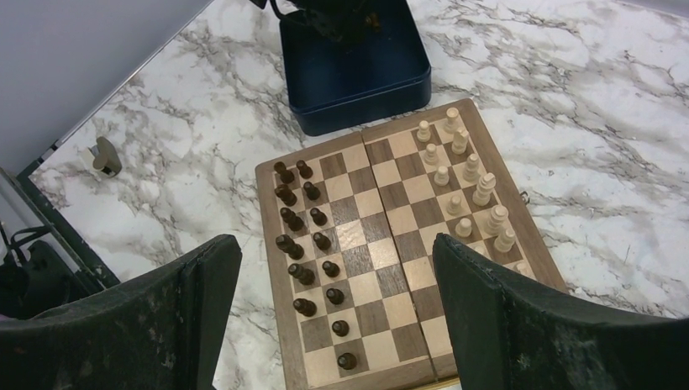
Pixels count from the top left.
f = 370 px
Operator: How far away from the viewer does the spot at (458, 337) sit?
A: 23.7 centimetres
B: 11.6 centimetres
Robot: B
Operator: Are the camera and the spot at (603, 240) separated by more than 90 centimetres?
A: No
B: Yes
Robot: A
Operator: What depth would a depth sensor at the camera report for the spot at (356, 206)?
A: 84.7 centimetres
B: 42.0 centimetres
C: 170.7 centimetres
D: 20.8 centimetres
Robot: B
